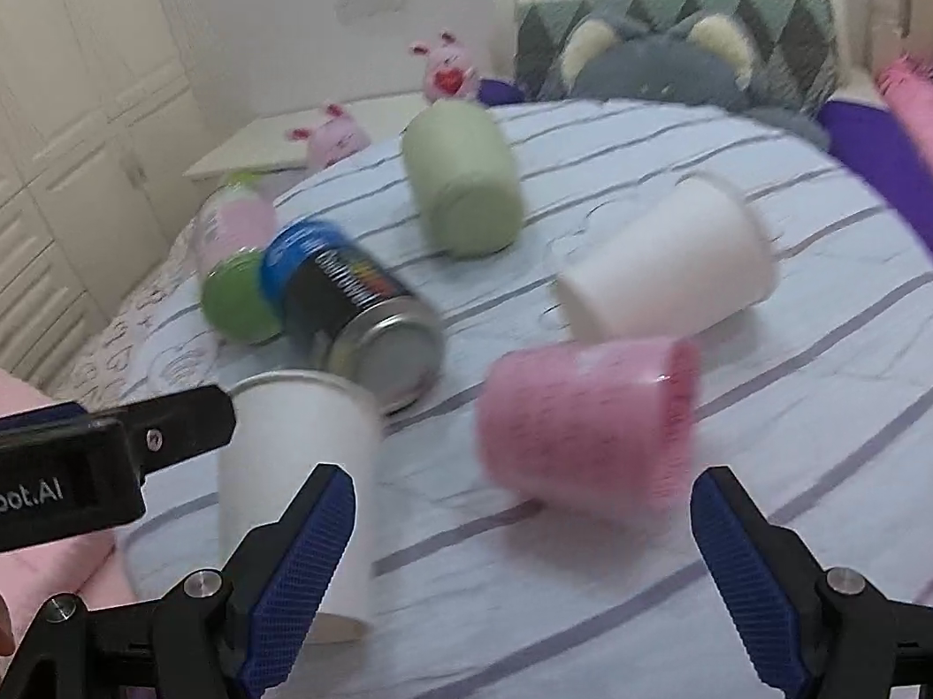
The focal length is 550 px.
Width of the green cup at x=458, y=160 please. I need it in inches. 2.6 inches
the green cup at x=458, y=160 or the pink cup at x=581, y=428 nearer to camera the pink cup
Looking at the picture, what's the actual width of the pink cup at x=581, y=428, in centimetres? 5.6 centimetres
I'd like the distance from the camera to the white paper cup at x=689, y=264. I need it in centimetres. 22.0 centimetres
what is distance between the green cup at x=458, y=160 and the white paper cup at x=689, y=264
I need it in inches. 6.4 inches
